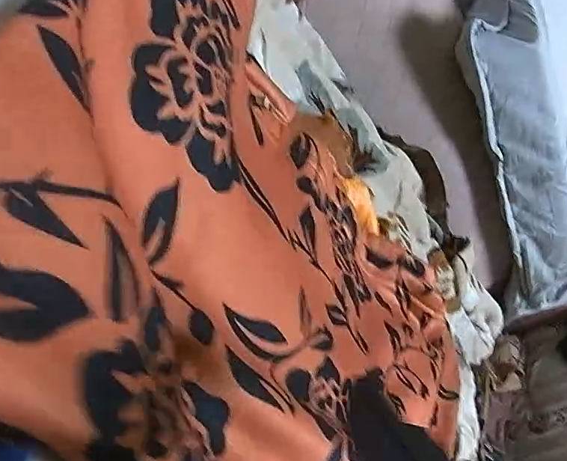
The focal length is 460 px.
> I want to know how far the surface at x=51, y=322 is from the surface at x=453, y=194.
651 millimeters.
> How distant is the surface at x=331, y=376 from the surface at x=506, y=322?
783 millimeters.
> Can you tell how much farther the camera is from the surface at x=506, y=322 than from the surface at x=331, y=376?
642 millimeters.
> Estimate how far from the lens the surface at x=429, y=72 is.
545 millimeters.
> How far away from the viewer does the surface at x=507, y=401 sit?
781 millimeters.
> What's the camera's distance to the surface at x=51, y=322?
78 millimeters.
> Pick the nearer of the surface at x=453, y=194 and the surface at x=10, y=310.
The surface at x=10, y=310.
